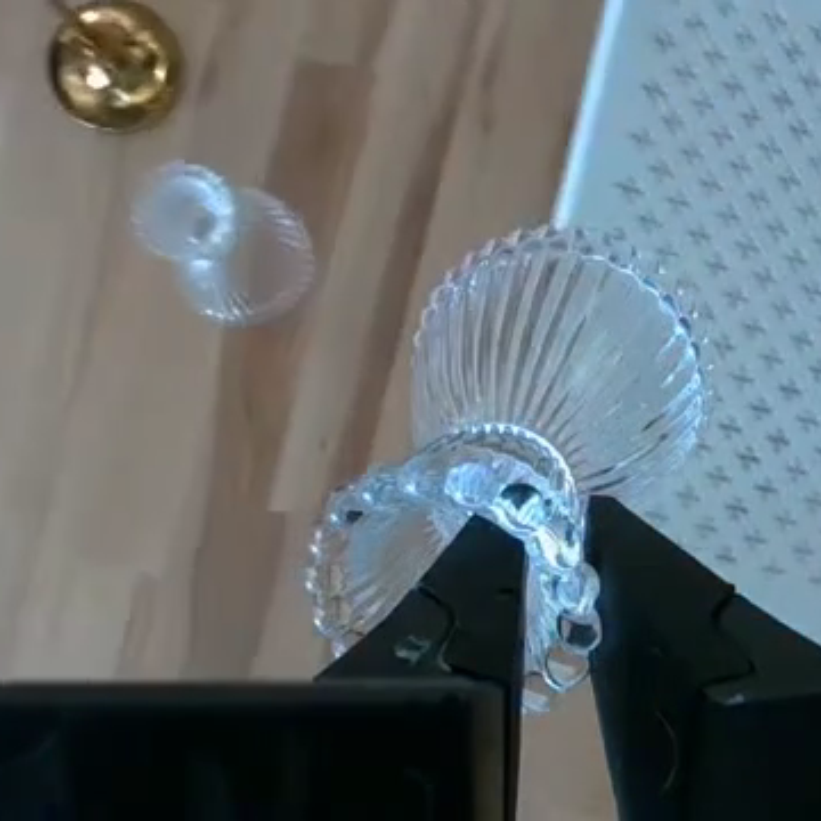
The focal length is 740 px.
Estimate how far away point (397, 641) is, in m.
0.065
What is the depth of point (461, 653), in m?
0.063
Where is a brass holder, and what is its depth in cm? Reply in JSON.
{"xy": [115, 44], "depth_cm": 36.8}
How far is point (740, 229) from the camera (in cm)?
23.4
